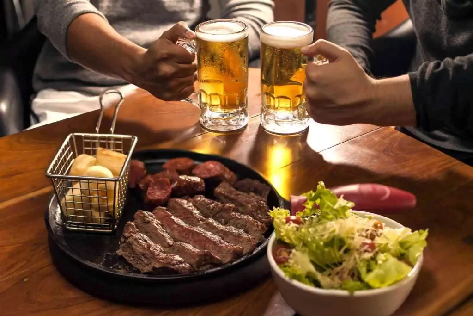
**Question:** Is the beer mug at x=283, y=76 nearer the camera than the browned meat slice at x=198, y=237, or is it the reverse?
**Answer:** the browned meat slice

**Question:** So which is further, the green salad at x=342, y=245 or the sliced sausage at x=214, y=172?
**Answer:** Farther: the sliced sausage

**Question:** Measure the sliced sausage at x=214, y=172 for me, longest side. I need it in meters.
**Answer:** Around 0.058 meters, longest side.

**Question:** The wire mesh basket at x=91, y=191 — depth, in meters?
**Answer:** 0.938 meters, roughly.

